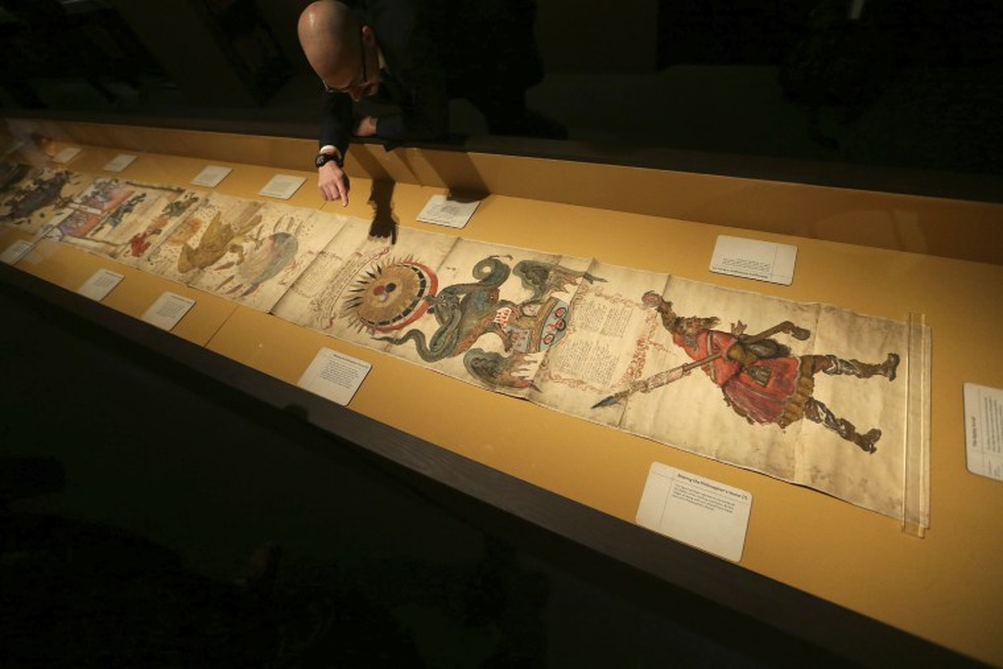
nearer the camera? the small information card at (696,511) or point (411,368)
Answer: the small information card at (696,511)
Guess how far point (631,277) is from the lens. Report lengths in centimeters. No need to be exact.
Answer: 133 cm
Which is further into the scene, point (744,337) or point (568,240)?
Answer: point (568,240)
